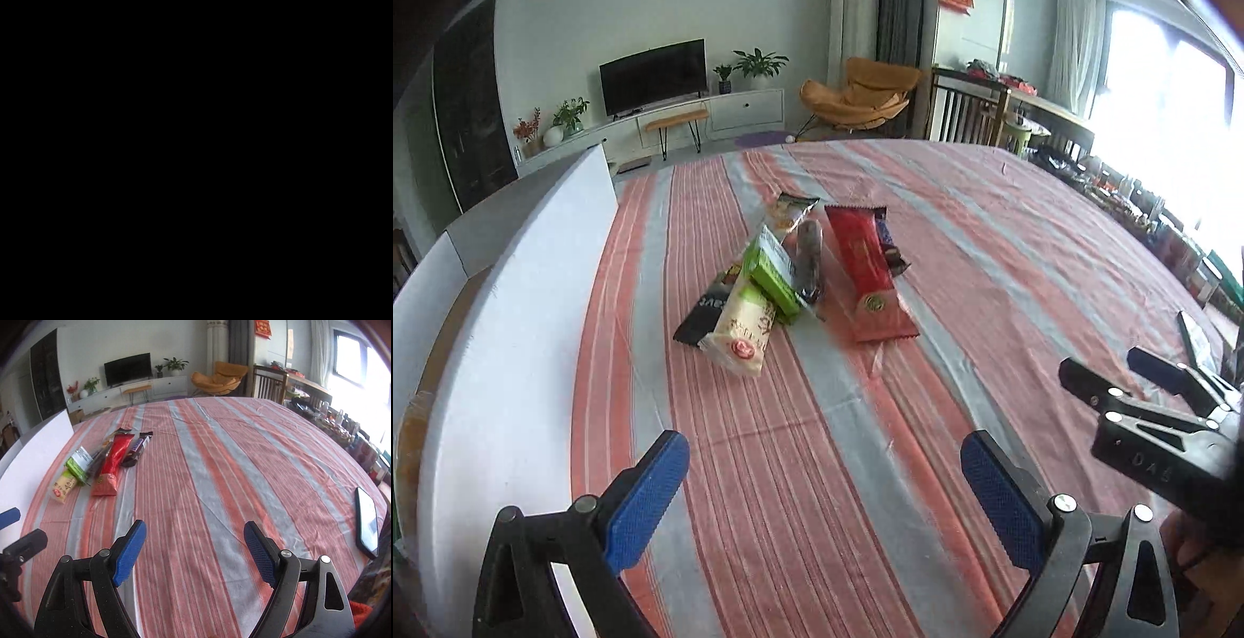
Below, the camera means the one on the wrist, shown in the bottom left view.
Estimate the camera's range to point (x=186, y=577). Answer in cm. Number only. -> 12.3
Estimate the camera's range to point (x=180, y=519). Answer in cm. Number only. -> 17.0
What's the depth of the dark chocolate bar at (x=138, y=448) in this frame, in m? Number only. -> 0.252
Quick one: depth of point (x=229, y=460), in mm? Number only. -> 246
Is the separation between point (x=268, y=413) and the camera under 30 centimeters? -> No.
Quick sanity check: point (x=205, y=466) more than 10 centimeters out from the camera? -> Yes.
